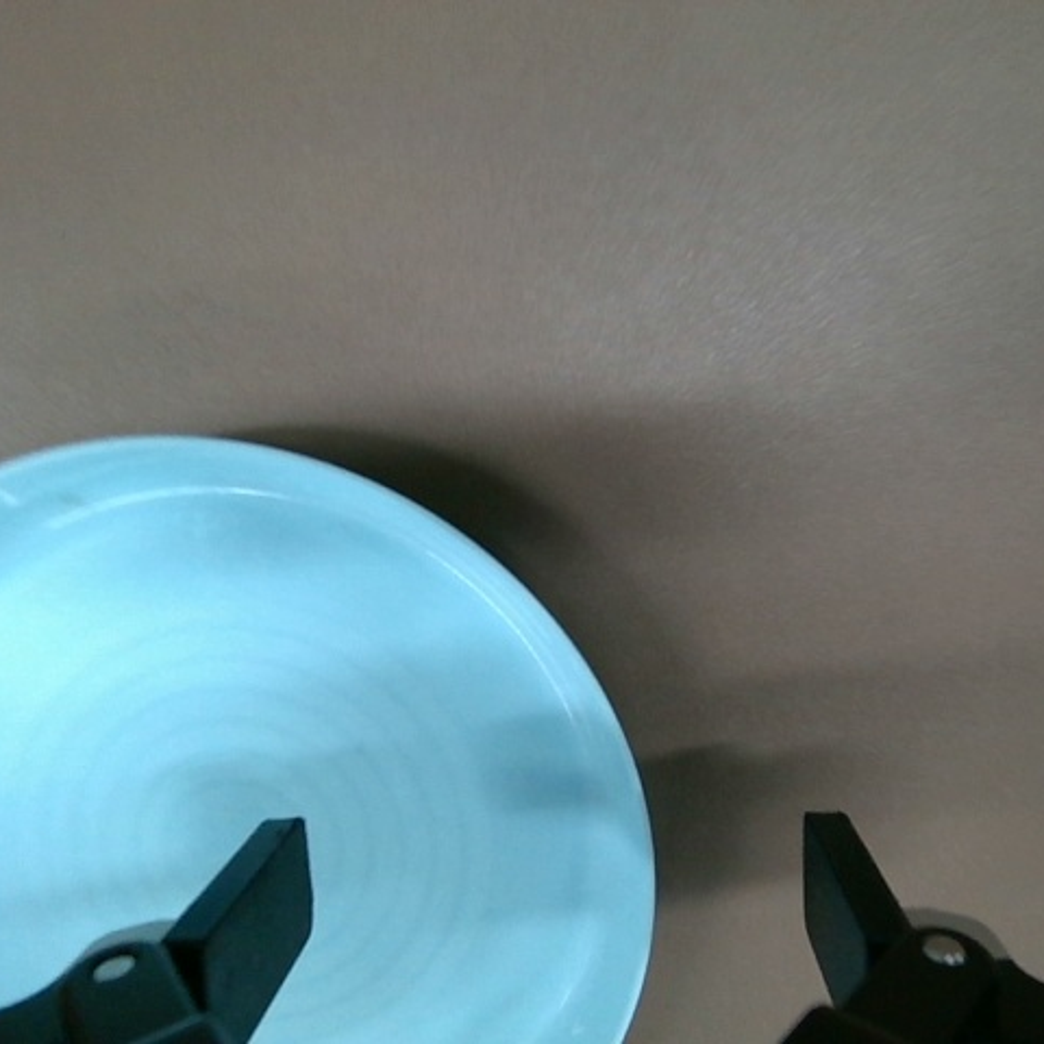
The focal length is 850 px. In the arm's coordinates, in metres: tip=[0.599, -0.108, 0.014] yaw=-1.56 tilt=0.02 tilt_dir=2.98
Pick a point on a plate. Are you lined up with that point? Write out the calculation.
Plate: pixel (183, 640)
Spot straight below the gripper: (561, 790)
Error right in the picture: about -0.080 m
Error up in the picture: about 0.035 m
Picture right, in the arm's axes = (cos(yaw), sin(yaw)) = (cos(-1.56), sin(-1.56)) = (0.011, -1.000)
Picture up, in the arm's axes = (-sin(yaw), cos(yaw)) = (1.000, 0.011)
Move = error right * picture right + error up * picture up = -0.080 * (0.011, -1.000) + 0.035 * (1.000, 0.011) = (0.034, 0.080) m
Target = tip + move = (0.599, -0.108) + (0.034, 0.080) = (0.633, -0.028) m
Distance to move = sqrt(0.034^2 + 0.080^2) = 0.087 m
Lined up (within 0.02 m)? 0.087 >= 0.02, so no
